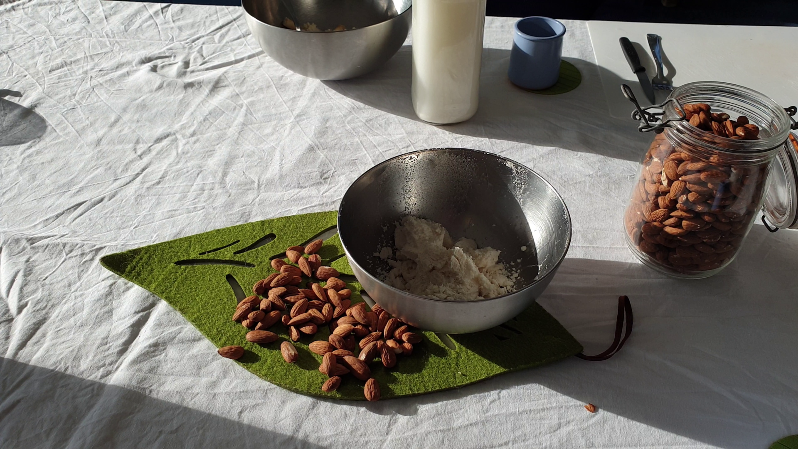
distance camera to the pile of almond at (318, 312):
25.6 inches.
distance camera to the metal kitchen tool at (637, 68):
34.9 inches.
distance camera to the brown fabric loop:
25.0 inches.
distance camera to the blue ceramic cup:
34.2 inches.
distance camera to the stainless steel mixing bowl at (464, 213):
28.8 inches.
